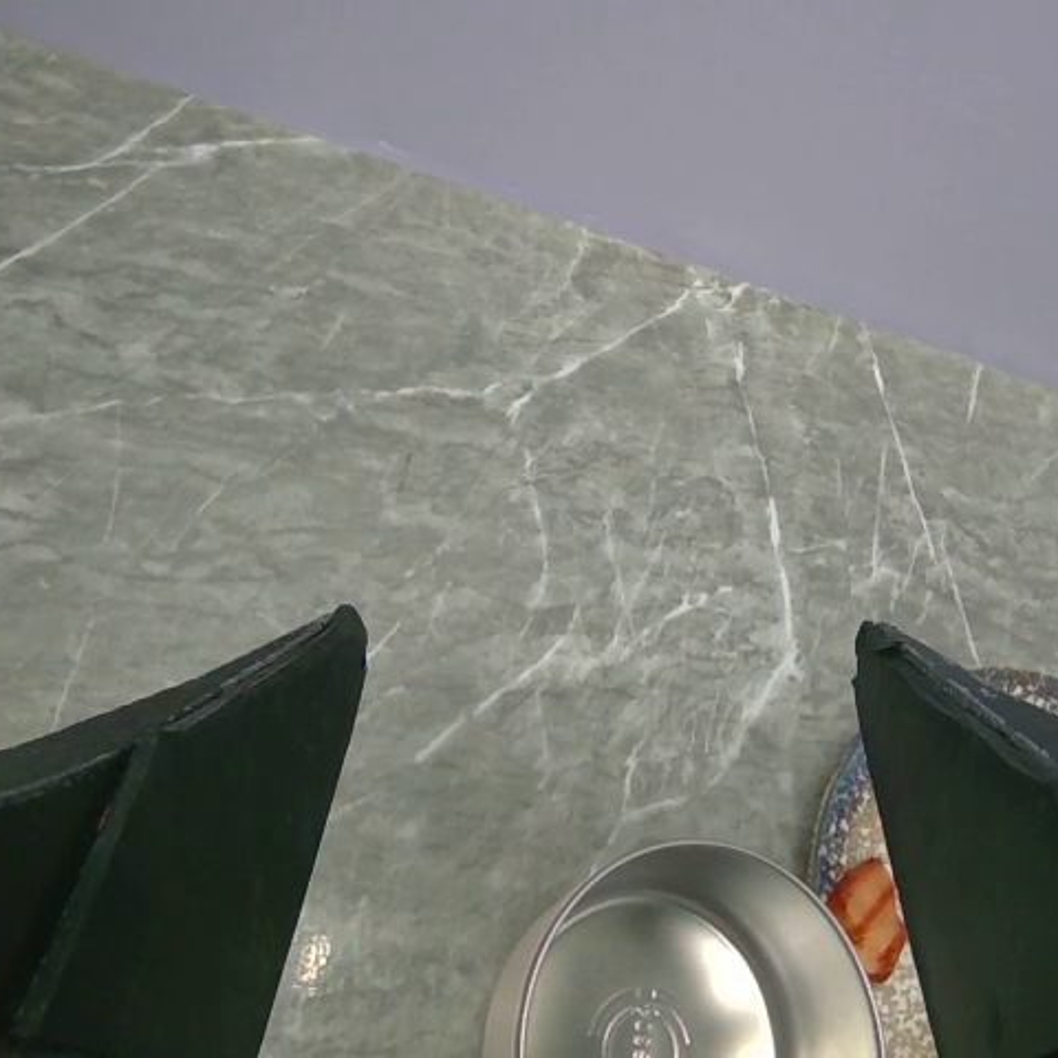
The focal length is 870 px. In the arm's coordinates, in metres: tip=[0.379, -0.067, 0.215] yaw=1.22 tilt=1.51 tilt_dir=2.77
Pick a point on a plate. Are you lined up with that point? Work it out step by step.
Plate: pixel (847, 838)
Going straight down, the gripper lands at: (422, 896)
Offset right in the picture ≈ 0.164 m
Offset up in the picture ≈ 0.034 m
Picture right, in the arm's axes = (cos(yaw), sin(yaw)) = (cos(1.22), sin(1.22)) = (0.344, 0.939)
Picture up, in the arm's axes = (-sin(yaw), cos(yaw)) = (-0.939, 0.344)
Move = offset right × picture right + offset up × picture up = 0.164 × (0.344, 0.939) + 0.034 × (-0.939, 0.344) = (0.024, 0.166) m
Goal = tip + move = (0.379, -0.067) + (0.024, 0.166) = (0.403, 0.099) m
Length of the move = √(0.024² + 0.166²) = 0.168 m
Lined up (within 0.02 m)? 0.168 ≥ 0.02, so no
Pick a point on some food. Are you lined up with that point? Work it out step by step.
Food: pixel (860, 902)
Going straight down, the gripper lands at: (422, 896)
Offset right in the picture ≈ 0.161 m
Offset up in the picture ≈ 0.007 m
Picture right, in the arm's axes = (cos(yaw), sin(yaw)) = (cos(1.22), sin(1.22)) = (0.344, 0.939)
Picture up, in the arm's axes = (-sin(yaw), cos(yaw)) = (-0.939, 0.344)
Move = offset right × picture right + offset up × picture up = 0.161 × (0.344, 0.939) + 0.007 × (-0.939, 0.344) = (0.049, 0.154) m
Goal = tip + move = (0.379, -0.067) + (0.049, 0.154) = (0.428, 0.087) m
Length of the move = √(0.049² + 0.154²) = 0.162 m
Lined up (within 0.02 m)? 0.162 ≥ 0.02, so no
